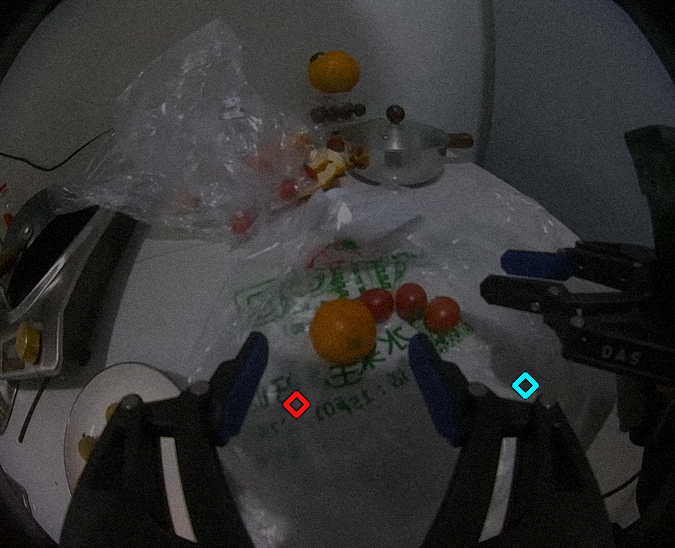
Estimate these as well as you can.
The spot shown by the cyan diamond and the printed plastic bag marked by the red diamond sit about 17.0 centimeters from each other.
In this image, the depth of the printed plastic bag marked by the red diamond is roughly 15.8 centimeters.
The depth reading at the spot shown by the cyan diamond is 14.1 centimeters.
